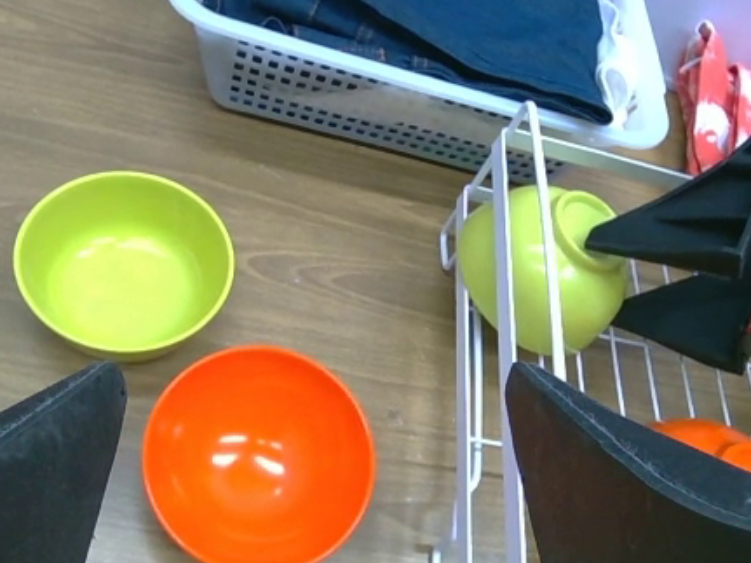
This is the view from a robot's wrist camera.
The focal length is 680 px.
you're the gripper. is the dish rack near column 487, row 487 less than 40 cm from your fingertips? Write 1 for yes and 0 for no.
1
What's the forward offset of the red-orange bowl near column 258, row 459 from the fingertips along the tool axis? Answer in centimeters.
Roughly 8.2 cm ahead of the tips.
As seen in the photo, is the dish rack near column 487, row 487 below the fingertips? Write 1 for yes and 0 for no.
1.
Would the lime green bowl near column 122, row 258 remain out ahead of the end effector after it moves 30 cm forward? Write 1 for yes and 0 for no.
0
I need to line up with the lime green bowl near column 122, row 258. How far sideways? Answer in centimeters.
Should be 12.3 cm left.
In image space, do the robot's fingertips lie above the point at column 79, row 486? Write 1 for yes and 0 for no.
1.
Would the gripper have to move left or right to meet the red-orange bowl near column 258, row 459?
Easy: left.
